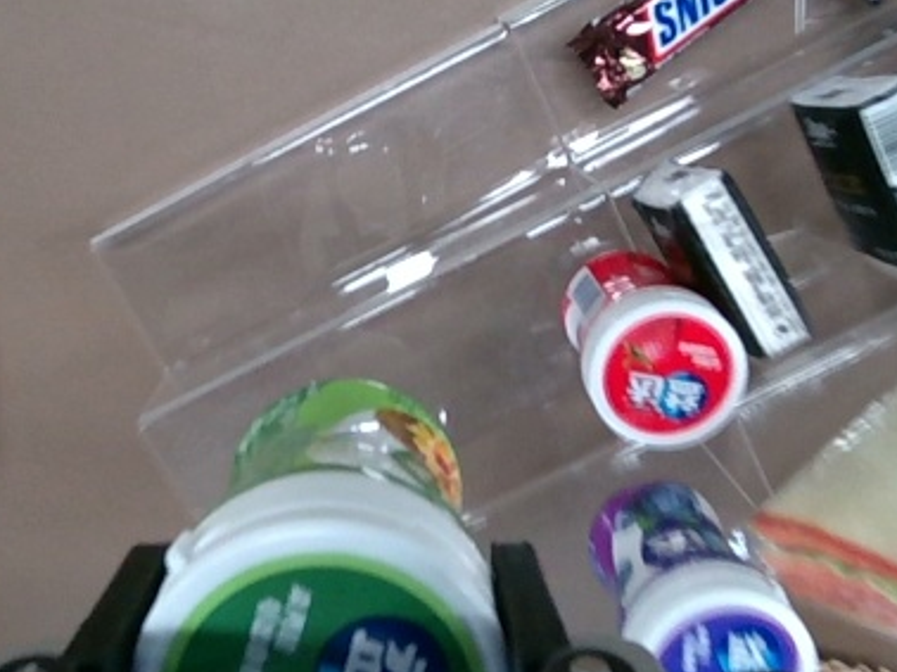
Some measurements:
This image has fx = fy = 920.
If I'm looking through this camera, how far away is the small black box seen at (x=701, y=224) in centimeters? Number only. 33.9
